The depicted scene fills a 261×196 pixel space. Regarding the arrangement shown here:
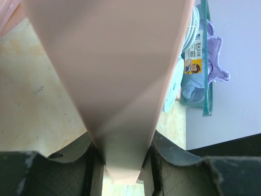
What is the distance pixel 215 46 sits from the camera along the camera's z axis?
55.9cm

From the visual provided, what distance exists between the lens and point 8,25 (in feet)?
0.388

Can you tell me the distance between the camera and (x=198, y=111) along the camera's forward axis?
728 millimetres

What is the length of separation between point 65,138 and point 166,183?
0.413 ft

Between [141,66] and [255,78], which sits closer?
[141,66]

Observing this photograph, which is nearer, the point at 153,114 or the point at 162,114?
the point at 153,114

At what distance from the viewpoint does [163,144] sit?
0.089 meters

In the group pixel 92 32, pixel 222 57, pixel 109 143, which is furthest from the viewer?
pixel 222 57

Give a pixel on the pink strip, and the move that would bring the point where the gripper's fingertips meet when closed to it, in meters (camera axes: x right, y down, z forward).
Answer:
[110,73], offset (0.001, -0.026, -0.100)

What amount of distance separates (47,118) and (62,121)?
0.016 metres

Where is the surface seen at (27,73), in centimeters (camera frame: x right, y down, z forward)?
(-7.8, -1.8, 13.0)

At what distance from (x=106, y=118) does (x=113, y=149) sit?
32mm

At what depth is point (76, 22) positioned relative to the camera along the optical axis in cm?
3.9

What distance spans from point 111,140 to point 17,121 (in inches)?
3.21

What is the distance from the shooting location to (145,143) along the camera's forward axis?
86 mm

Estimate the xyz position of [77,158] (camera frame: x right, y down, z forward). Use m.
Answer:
(-0.020, 0.023, 0.065)

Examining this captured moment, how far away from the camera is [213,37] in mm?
561

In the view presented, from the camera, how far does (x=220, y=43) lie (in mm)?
547
